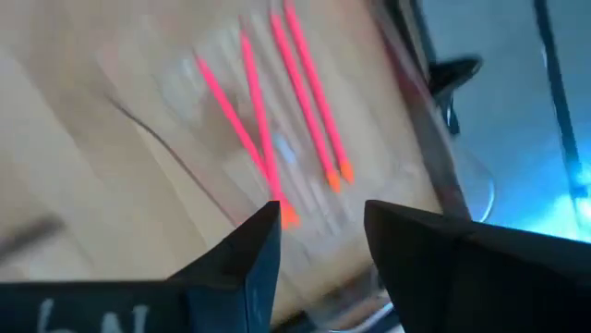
1. Which is farther away in this picture, the spot at (190, 268) or the spot at (39, 78)? Tell me briefly.
The spot at (39, 78) is farther.
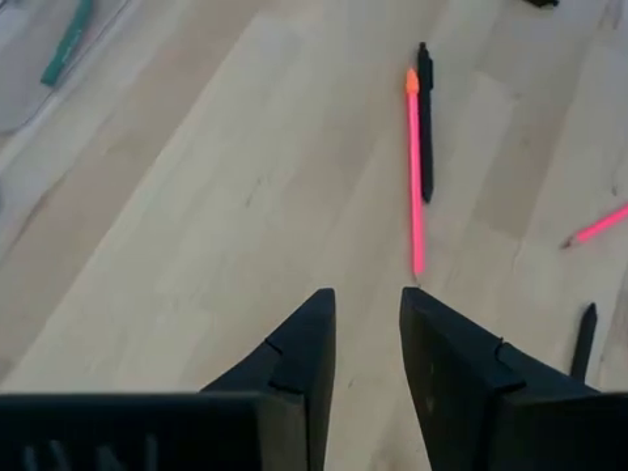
2. Which is farther away in this picture, the spot at (109, 323) or the spot at (288, 92)? Tell me briefly.
The spot at (288, 92) is farther.
